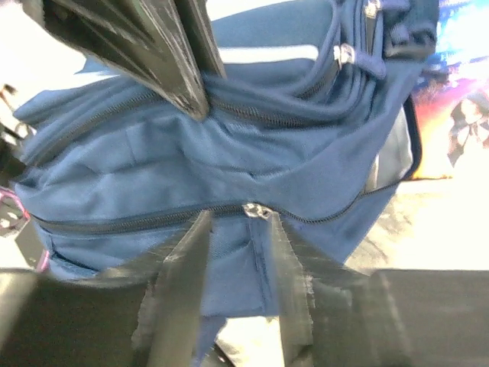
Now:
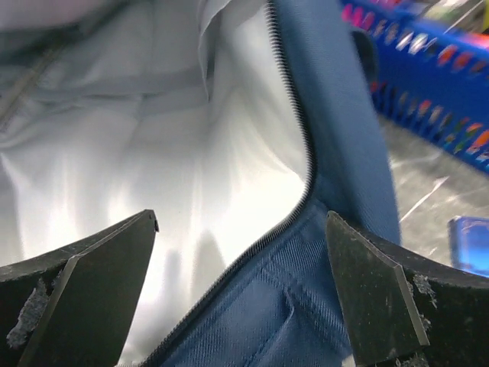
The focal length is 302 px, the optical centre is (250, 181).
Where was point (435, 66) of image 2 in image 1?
out of view
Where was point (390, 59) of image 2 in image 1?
out of view
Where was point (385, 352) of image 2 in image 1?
on the gripper
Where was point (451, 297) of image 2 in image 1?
on the gripper
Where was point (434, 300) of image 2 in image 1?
on the gripper
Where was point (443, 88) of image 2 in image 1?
out of view
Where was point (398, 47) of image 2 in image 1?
out of view
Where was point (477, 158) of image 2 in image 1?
out of view
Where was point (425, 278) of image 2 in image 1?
on the gripper
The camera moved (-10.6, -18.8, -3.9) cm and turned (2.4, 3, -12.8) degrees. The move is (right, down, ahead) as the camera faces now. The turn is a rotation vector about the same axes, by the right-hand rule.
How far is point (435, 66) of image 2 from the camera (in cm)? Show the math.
Same point in image 1: out of view, so can't triangulate
Depth by eye ≈ 33.4 cm
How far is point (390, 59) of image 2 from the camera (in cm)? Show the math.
Same point in image 1: out of view, so can't triangulate
Depth by eye ≈ 37.6 cm
